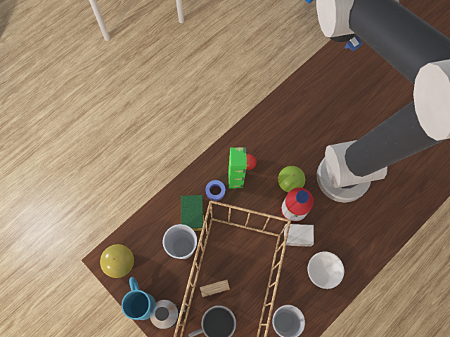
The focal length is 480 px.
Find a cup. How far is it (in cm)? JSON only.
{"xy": [180, 241], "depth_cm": 125.6}
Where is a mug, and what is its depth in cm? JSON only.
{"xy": [216, 323], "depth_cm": 119.5}
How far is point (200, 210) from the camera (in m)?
1.25
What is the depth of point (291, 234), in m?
1.23
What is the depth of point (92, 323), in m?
1.97
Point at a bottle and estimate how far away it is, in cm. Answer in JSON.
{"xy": [297, 204], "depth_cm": 117.2}
